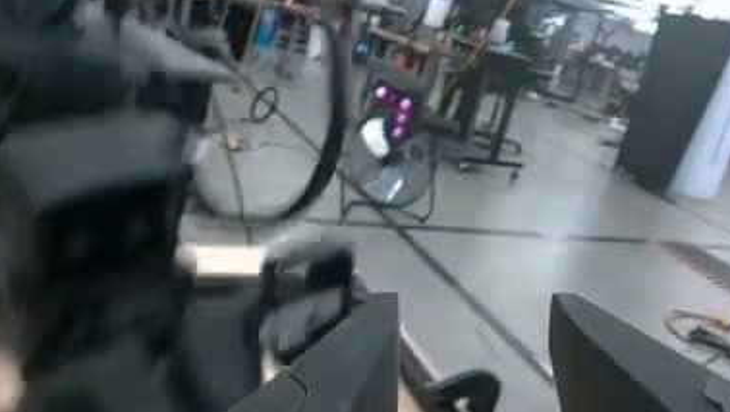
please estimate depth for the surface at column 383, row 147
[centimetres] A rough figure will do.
344 cm

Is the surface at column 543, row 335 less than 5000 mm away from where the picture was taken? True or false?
True

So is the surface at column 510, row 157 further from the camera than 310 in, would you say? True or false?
False

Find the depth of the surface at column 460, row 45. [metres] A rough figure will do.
4.58 m

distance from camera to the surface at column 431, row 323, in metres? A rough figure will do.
2.45 m

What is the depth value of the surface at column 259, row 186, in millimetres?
3364 mm

